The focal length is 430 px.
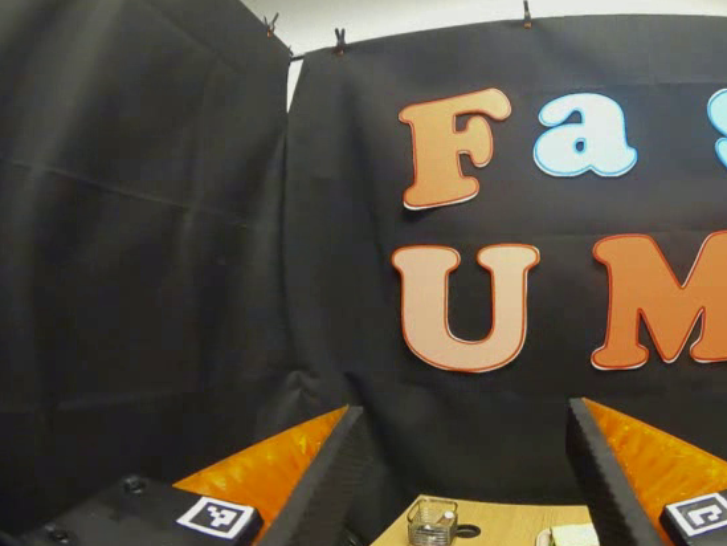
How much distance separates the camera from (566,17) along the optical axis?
0.844 metres

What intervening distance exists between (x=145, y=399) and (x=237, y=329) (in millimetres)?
286

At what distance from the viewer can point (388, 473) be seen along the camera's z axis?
3.237ft

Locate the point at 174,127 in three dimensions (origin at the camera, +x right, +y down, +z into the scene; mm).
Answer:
(-399, -307, 752)

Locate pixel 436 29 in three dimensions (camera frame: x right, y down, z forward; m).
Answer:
(0.179, -0.793, 1.023)

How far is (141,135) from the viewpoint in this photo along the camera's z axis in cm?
67.4

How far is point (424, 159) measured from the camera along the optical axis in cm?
97.7

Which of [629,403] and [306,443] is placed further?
[629,403]

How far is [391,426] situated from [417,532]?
34.8 cm

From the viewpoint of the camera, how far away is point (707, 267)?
647 mm

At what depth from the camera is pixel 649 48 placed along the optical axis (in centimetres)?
72.7

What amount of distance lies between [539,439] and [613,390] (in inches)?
7.86

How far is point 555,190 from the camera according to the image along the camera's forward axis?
81.5 cm

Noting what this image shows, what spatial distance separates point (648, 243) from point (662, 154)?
0.234 meters

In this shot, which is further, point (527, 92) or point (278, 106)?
point (278, 106)

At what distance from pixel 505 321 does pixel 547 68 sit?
70.5 centimetres

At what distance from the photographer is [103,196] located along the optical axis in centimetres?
59.9

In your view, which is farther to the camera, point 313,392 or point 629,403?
point 313,392

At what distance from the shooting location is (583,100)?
79.9 centimetres

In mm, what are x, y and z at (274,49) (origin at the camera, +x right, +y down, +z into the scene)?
(-311, -749, 1115)

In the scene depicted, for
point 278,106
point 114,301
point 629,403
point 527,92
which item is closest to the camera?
point 114,301

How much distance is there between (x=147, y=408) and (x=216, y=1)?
104.7 centimetres

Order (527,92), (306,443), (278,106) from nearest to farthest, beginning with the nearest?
(306,443) → (527,92) → (278,106)
